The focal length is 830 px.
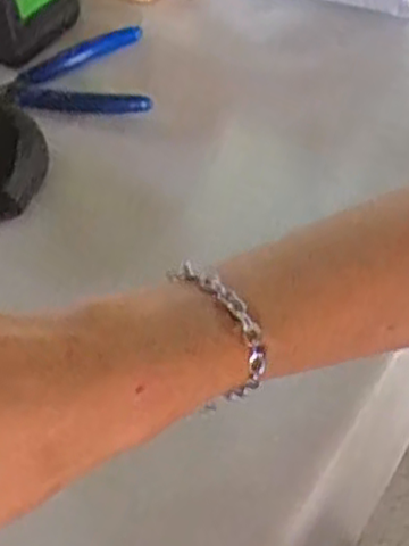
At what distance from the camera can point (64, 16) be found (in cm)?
63.2

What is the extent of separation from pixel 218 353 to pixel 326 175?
11.89 inches

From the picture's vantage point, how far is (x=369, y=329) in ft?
0.989

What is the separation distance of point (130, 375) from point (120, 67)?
39.6 centimetres

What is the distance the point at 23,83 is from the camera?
0.588m

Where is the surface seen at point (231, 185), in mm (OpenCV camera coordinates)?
(17, -54, 535)

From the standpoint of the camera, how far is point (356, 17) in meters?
0.609

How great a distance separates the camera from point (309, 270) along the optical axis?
0.294m

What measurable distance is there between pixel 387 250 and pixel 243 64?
1.022 feet

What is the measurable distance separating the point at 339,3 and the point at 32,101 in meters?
0.226

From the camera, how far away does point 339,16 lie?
614mm

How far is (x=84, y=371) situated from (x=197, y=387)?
3.7 centimetres

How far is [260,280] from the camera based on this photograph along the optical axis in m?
0.284

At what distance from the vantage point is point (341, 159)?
1.787 feet

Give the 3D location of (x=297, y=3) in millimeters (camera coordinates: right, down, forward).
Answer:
(67, -191, 625)

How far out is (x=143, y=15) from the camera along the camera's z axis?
2.097 ft

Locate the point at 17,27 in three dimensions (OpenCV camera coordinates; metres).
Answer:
(-0.128, -0.165, 0.591)

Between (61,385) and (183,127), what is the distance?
357 millimetres
